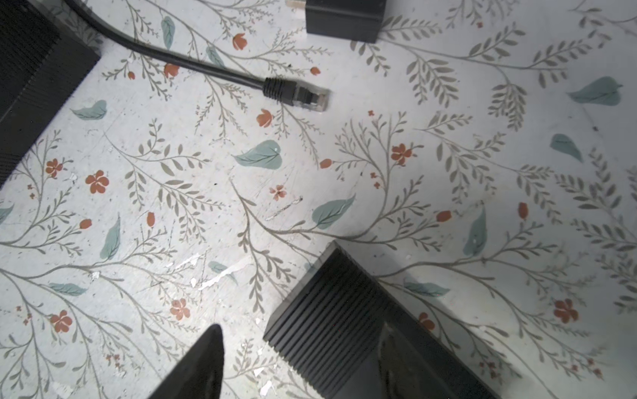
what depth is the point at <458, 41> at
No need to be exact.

18 centimeters

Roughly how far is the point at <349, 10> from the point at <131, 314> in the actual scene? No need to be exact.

24 centimeters

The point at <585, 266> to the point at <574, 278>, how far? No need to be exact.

1 centimeter

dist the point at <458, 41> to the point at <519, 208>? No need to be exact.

11 centimeters

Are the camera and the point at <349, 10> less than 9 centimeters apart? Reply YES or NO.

NO

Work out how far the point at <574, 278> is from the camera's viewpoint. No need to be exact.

18 centimeters

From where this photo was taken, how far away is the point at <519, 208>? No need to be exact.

18 centimeters

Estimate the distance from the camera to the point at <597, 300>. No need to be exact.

18 centimeters

